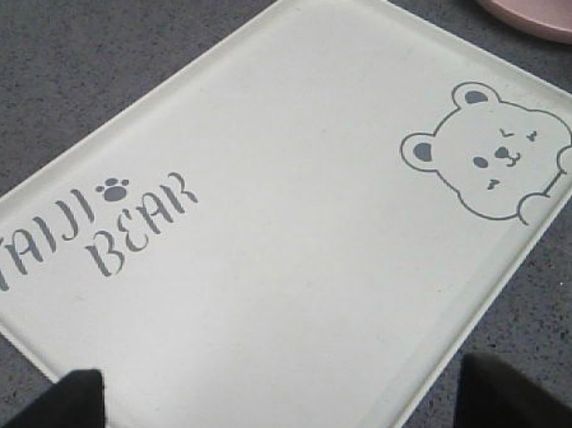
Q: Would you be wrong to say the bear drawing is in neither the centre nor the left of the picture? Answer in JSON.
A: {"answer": "no"}
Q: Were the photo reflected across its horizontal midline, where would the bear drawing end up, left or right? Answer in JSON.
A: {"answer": "right"}
